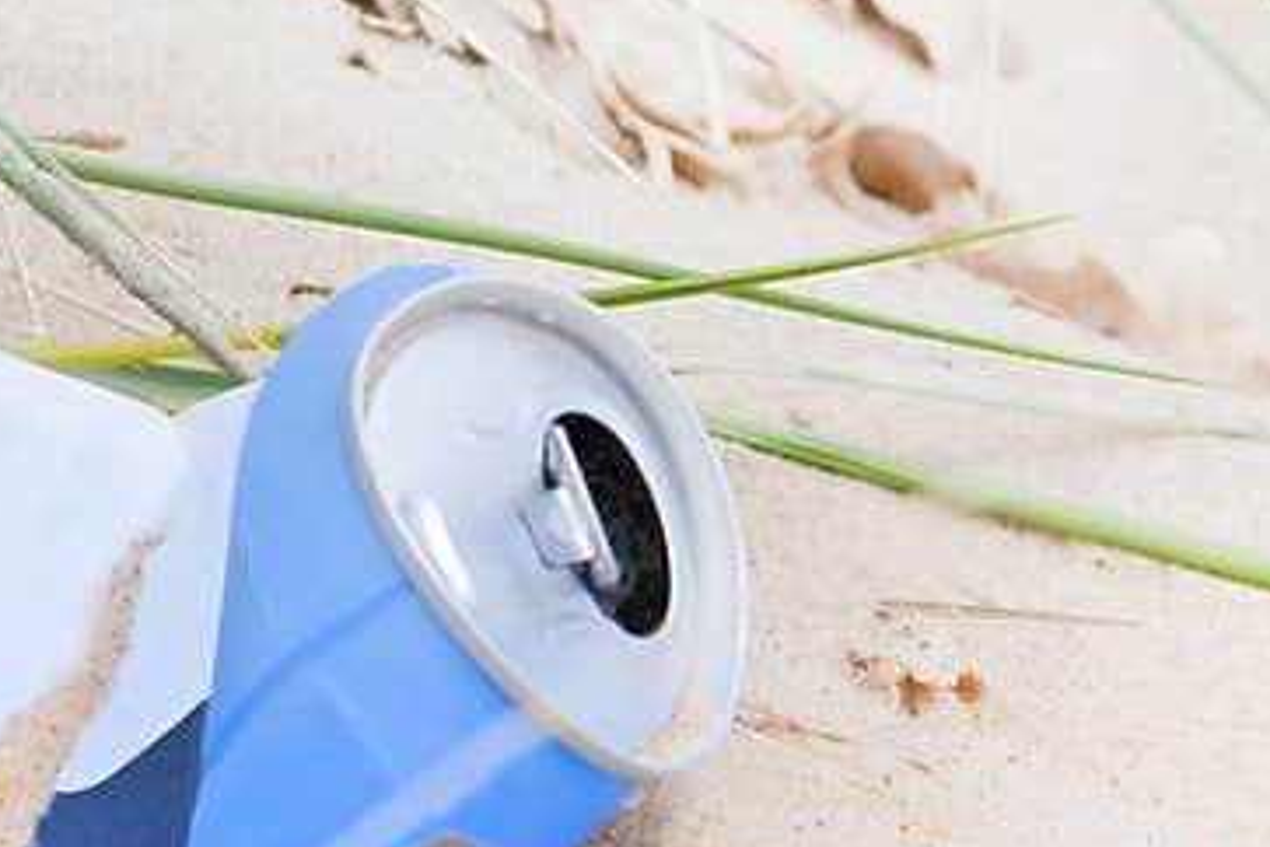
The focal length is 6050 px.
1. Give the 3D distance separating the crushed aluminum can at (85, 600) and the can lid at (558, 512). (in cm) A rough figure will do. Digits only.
4
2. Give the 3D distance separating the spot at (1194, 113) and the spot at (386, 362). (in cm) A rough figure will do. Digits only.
22
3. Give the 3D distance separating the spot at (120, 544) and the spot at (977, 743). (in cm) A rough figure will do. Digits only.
10
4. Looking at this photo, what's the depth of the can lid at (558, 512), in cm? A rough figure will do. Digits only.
55
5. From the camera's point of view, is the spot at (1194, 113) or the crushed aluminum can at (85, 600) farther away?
spot at (1194, 113)
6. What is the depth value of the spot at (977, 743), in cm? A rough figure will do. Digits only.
61
